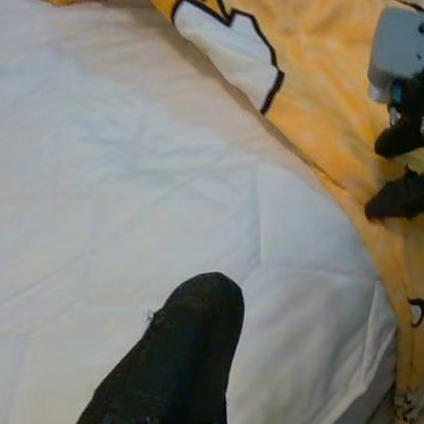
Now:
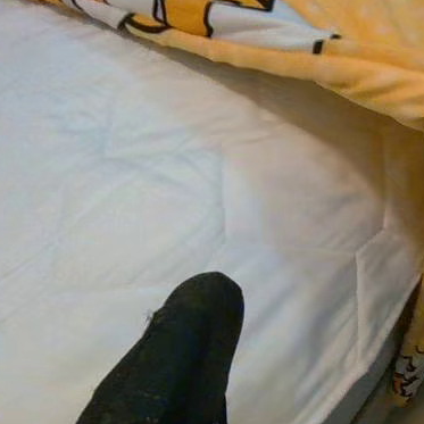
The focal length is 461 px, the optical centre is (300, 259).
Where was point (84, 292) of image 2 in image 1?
[118, 306]
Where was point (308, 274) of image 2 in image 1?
[337, 299]
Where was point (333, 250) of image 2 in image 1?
[361, 276]
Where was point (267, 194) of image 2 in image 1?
[301, 218]
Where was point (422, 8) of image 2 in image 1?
out of view
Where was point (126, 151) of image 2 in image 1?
[160, 165]
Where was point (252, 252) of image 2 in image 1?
[285, 275]
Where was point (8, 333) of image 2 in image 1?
[38, 344]
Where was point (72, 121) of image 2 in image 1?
[103, 129]
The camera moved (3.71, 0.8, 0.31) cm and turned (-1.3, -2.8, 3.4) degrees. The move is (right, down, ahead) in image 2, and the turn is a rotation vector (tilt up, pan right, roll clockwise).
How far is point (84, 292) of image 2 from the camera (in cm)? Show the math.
In image 1: (118, 306)
Lens distortion: small
Corrected for the turn = (118, 306) rotated by (1.3, 2.8, -3.4) degrees = (147, 305)
Parallax in x = 147 - 84 = 63 px
Pixels from centre = 147 - 300 = -153 px
Depth = (focal length · move right - pixels from centre · move ahead) / parallax = (461 · 3.71 - (-153) · 0.31) / 63 = (1710.31 - (-47.43)) / 63 = 1757.74 / 63 = 27.9 cm
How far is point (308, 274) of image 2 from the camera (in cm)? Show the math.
In image 1: (337, 299)
Lens distortion: small
Corrected for the turn = (337, 299) rotated by (1.3, 2.8, -3.4) degrees = (362, 286)
Parallax in x = 362 - 308 = 54 px
Pixels from centre = 362 - 300 = 62 px
Depth = (focal length · move right - pixels from centre · move ahead) / parallax = (461 · 3.71 - 62 · 0.31) / 54 = (1710.31 - 19.22) / 54 = 1691.09 / 54 = 31.3 cm
